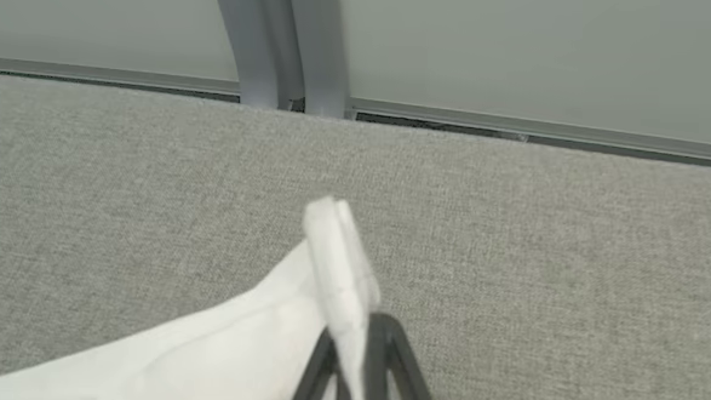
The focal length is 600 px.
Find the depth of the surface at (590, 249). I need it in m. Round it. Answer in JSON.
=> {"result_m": 0.20}
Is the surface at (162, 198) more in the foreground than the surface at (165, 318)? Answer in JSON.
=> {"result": false}
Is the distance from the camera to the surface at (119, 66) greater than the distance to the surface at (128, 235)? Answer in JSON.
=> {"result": true}
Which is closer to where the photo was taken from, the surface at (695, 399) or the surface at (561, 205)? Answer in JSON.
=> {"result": "surface at (695, 399)"}
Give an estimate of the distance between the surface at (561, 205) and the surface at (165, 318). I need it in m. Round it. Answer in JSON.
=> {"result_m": 0.14}
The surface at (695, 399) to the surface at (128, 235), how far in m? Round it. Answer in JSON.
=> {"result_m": 0.18}
